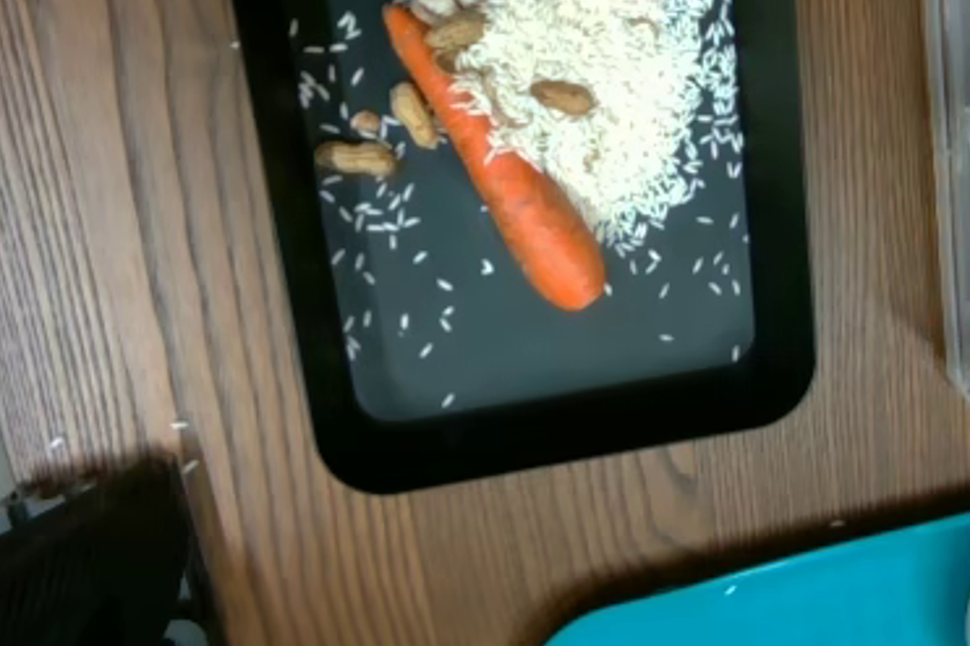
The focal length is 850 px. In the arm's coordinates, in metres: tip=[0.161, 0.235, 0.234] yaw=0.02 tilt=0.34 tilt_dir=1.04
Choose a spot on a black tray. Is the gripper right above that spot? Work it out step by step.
Black tray: pixel (545, 385)
Where the gripper would land: (477, 201)
Gap right in the picture ≈ 0.026 m
Gap up in the picture ≈ -0.077 m
Picture right, in the arm's axes = (cos(yaw), sin(yaw)) = (cos(0.02), sin(0.02)) = (1.000, 0.020)
Picture up, in the arm's axes = (-sin(yaw), cos(yaw)) = (-0.020, 1.000)
Move = gap right × picture right + gap up × picture up = 0.026 × (1.000, 0.020) + (-0.077) × (-0.020, 1.000) = (0.028, -0.076) m
Target = tip + move = (0.161, 0.235) + (0.028, -0.076) = (0.189, 0.159) m
Distance to move = √(0.028² + (-0.076)²) = 0.081 m
Lined up (within 0.02 m)? 0.081 ≥ 0.02, so no
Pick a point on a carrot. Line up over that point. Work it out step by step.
Carrot: pixel (550, 241)
Where the gripper would land: (477, 201)
Gap right in the picture ≈ 0.026 m
Gap up in the picture ≈ -0.012 m
Picture right, in the arm's axes = (cos(yaw), sin(yaw)) = (cos(0.02), sin(0.02)) = (1.000, 0.020)
Picture up, in the arm's axes = (-sin(yaw), cos(yaw)) = (-0.020, 1.000)
Move = gap right × picture right + gap up × picture up = 0.026 × (1.000, 0.020) + (-0.012) × (-0.020, 1.000) = (0.026, -0.011) m
Target = tip + move = (0.161, 0.235) + (0.026, -0.011) = (0.187, 0.224) m
Distance to move = √(0.026² + (-0.011)²) = 0.028 m
Already lined up (within 0.02 m)? 0.028 ≥ 0.02, so no
